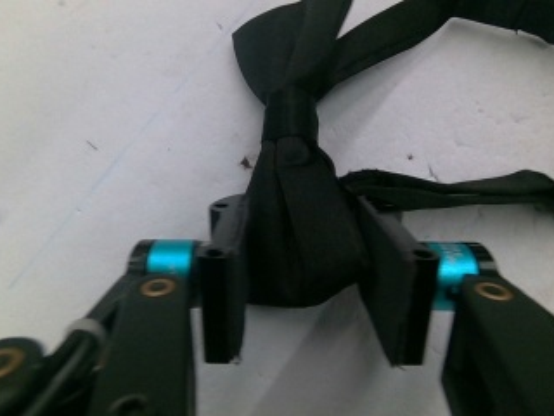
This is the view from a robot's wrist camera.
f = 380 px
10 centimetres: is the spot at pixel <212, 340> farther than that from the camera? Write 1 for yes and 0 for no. 0
